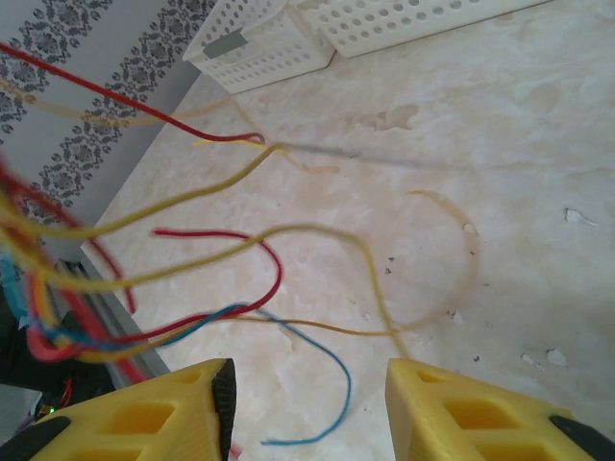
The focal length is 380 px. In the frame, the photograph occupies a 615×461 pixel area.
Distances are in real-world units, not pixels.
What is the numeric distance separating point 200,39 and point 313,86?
0.207m

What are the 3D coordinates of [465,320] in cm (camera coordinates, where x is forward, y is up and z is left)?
(19.8, -4.5, -8.3)

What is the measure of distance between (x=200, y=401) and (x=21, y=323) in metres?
0.450

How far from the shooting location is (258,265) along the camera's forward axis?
325mm

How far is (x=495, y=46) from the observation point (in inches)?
10.99

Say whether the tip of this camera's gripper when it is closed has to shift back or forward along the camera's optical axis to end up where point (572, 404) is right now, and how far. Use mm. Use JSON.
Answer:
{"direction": "forward", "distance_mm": 62}

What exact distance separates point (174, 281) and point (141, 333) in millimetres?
62

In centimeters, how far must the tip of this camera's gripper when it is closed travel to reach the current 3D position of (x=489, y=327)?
13.3

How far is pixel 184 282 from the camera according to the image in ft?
1.263

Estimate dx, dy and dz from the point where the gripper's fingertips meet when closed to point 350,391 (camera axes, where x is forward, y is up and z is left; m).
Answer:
(0.125, -0.056, -0.024)

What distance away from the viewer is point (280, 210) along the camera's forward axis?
0.344m

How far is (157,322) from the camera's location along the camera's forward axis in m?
0.380

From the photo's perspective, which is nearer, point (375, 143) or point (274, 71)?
point (375, 143)

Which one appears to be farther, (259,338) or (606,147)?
(259,338)

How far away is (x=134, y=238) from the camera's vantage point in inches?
20.45

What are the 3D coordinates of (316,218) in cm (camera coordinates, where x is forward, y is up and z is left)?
(30.9, 1.3, -0.7)

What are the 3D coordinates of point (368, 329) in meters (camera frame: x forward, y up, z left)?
(0.231, -0.058, -0.037)

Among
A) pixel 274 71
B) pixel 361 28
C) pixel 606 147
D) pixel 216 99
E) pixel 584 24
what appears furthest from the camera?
pixel 216 99

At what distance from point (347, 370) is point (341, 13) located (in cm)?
30.6

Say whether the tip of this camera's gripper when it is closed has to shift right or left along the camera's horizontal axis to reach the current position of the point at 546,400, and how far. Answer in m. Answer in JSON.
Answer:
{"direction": "right", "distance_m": 0.102}

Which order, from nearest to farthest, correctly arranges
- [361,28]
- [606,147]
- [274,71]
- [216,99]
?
[606,147]
[361,28]
[274,71]
[216,99]

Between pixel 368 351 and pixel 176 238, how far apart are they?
0.972 feet

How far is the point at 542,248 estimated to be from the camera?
192 mm

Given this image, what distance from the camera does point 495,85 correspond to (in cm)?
26.1

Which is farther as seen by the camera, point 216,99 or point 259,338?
point 216,99

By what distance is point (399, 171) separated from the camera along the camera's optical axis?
27.8 centimetres

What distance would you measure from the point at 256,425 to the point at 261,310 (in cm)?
8.3
